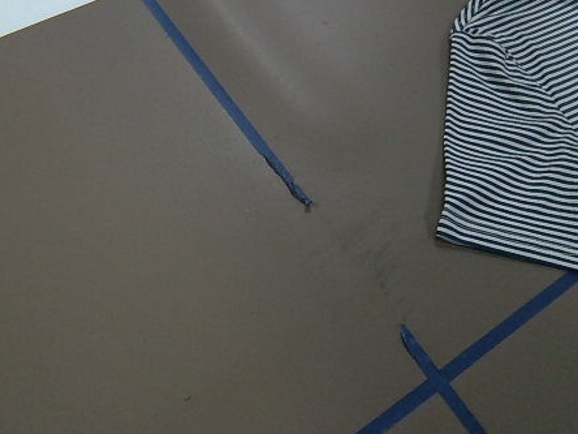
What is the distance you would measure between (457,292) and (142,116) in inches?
10.53

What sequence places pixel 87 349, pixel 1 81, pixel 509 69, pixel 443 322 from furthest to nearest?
pixel 509 69 > pixel 1 81 > pixel 443 322 > pixel 87 349

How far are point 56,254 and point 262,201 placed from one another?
0.15 metres

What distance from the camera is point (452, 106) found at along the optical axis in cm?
50.8

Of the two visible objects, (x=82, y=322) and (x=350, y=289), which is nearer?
(x=82, y=322)

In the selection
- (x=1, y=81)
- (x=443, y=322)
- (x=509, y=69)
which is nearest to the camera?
(x=443, y=322)

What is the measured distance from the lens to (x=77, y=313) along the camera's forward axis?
390 mm

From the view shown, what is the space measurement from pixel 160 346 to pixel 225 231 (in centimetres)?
9.2

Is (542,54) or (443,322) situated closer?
(443,322)

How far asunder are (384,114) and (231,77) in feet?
0.42

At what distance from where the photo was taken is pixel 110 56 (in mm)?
481

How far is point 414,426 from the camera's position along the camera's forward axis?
1.285 feet

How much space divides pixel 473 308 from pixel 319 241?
11.6 centimetres

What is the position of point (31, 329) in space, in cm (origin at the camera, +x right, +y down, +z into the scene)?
(-16.5, 7.2, 38.1)

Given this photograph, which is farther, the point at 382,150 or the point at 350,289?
the point at 382,150

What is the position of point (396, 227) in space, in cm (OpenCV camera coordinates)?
(7.9, 0.8, 45.2)

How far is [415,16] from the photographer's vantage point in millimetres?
549

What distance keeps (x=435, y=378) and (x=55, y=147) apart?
314 millimetres

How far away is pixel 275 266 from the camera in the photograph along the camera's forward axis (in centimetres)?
42.4

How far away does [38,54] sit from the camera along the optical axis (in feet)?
1.55

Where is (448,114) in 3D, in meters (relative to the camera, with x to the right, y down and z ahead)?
(0.130, -0.084, 0.504)

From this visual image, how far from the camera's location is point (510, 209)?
1.547 ft

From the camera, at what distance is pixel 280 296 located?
41.6cm
